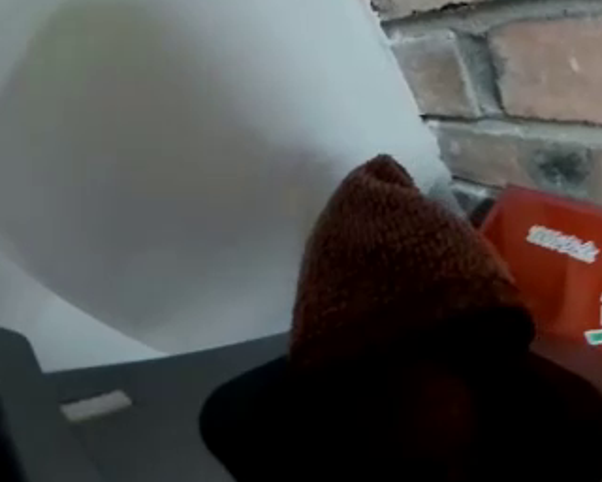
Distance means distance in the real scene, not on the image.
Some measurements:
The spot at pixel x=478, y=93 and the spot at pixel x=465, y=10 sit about 4.3 centimeters from each other.
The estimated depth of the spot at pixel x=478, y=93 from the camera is 10.5 centimeters.
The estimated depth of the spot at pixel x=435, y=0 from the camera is 8.1 centimeters.
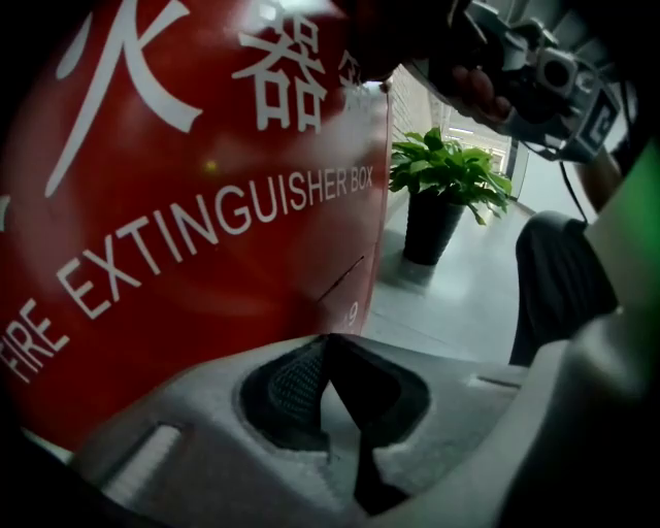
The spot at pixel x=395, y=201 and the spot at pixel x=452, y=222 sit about 77.8 centimeters from each other.
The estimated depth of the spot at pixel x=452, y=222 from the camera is 55.4 centimeters.
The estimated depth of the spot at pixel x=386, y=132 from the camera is 12.5 centimeters.
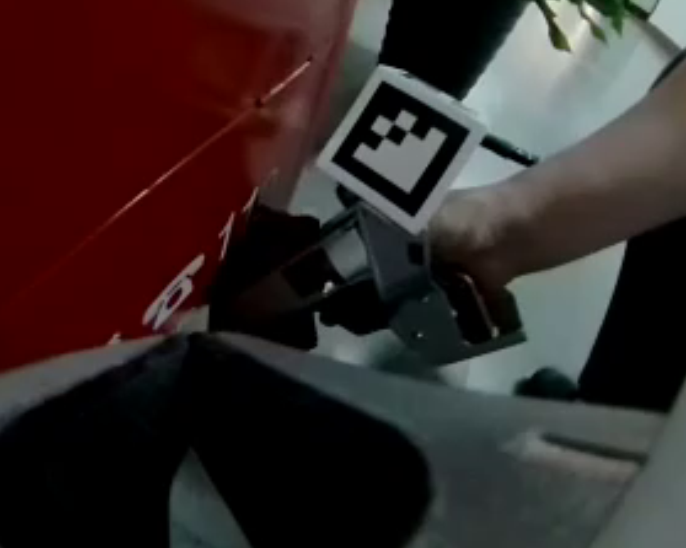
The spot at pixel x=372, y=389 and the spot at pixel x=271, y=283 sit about 16.3 centimeters from each other.
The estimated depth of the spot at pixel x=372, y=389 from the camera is 7.9 centimeters.
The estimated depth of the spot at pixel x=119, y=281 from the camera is 11.4 centimeters.
